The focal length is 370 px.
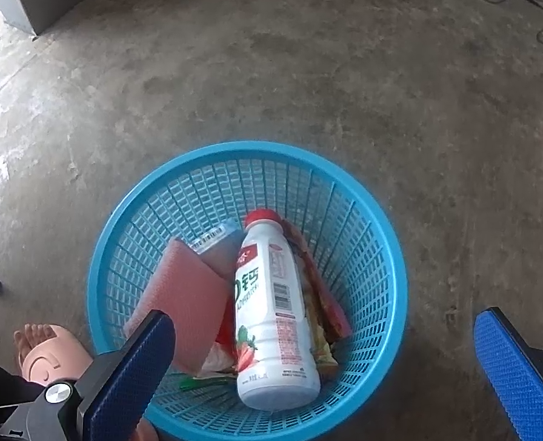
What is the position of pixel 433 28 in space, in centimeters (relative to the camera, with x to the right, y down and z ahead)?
(35.6, -44.3, 71.3)

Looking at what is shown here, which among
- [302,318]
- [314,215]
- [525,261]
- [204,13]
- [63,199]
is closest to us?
[302,318]

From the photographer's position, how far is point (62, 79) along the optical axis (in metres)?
0.70

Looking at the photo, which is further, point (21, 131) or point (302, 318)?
point (21, 131)

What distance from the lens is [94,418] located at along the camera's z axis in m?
0.07

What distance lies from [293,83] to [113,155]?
336 mm

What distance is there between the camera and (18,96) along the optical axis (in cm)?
69.3

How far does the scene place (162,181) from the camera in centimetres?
30.6

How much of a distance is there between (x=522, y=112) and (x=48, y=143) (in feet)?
3.04

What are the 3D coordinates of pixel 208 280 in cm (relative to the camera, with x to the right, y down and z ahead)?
(-5.9, 5.5, 33.9)

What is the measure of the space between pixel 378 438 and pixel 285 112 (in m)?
0.50

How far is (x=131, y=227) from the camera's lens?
0.981 feet

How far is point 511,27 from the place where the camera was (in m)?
0.73

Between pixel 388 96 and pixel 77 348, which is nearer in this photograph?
pixel 77 348

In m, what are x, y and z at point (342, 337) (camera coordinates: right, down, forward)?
(0.066, 0.112, 0.339)

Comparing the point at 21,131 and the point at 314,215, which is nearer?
the point at 314,215

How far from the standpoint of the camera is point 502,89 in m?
0.62

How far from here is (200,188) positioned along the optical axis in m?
0.33

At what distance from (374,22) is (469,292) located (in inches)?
23.99

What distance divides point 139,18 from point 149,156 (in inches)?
17.91

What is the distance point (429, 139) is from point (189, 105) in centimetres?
41.2

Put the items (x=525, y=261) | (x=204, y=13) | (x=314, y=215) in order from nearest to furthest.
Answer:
(x=314, y=215) < (x=525, y=261) < (x=204, y=13)

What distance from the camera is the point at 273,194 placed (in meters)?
0.35
